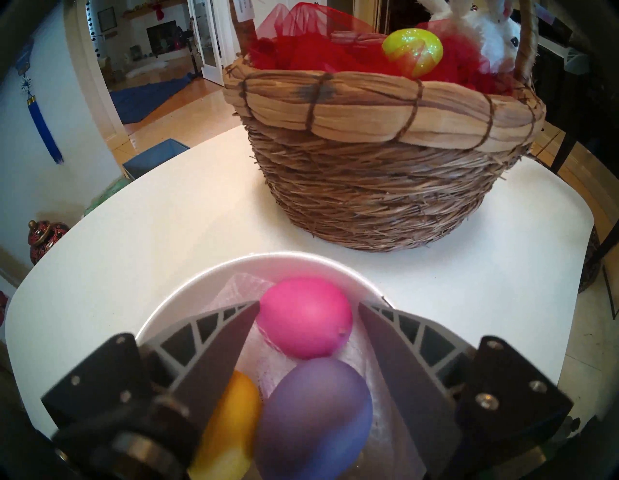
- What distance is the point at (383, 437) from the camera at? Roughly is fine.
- about 10 cm
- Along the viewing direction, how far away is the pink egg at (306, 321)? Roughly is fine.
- about 11 cm
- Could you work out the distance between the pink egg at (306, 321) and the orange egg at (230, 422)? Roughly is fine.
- about 5 cm
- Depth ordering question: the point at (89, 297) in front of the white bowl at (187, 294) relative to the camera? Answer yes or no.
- no
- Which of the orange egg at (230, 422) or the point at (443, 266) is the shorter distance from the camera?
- the orange egg at (230, 422)
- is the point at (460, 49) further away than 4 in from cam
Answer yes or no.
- yes
